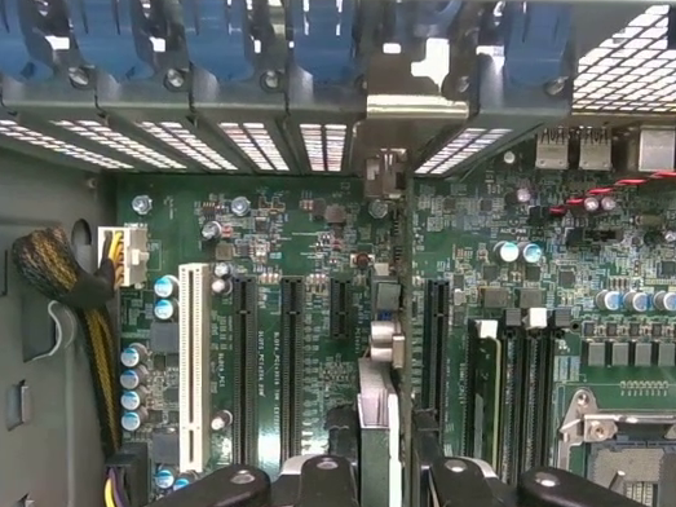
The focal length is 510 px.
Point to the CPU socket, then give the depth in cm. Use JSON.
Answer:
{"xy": [637, 450], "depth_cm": 22.0}

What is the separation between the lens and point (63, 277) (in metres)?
0.152

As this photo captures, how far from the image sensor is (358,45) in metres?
0.108

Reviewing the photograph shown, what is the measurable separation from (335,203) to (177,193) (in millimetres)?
67

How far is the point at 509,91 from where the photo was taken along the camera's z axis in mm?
110

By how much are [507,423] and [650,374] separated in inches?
2.69

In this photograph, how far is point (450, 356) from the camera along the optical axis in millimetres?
220

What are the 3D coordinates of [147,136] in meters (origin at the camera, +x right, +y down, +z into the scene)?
(-0.053, -0.032, 0.142)

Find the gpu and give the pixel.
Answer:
(378, 432)

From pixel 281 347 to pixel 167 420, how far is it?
5.9 cm

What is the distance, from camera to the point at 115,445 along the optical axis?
0.214m

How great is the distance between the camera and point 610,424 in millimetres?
218

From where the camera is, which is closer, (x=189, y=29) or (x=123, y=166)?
(x=189, y=29)

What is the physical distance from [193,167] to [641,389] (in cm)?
21.5

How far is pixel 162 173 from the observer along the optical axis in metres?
0.218

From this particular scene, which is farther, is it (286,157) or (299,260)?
(299,260)

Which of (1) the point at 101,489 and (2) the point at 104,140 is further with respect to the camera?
(1) the point at 101,489

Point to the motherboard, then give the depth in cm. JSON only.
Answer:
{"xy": [309, 264], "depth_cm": 21.9}

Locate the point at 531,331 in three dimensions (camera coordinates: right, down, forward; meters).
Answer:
(0.080, 0.032, 0.209)

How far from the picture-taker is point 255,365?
219mm
